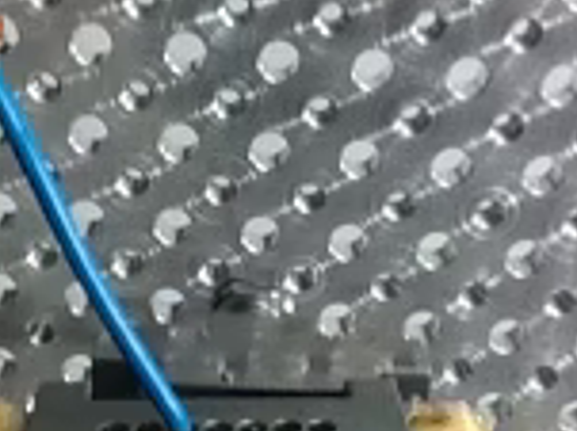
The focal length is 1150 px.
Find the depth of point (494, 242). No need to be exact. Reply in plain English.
Depth: 26 centimetres.

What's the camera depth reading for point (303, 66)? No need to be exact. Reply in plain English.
Point (303, 66) sits about 24 centimetres away.

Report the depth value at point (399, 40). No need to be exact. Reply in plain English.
The depth is 24 centimetres.

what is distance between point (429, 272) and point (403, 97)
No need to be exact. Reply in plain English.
Straight line: 4 centimetres.

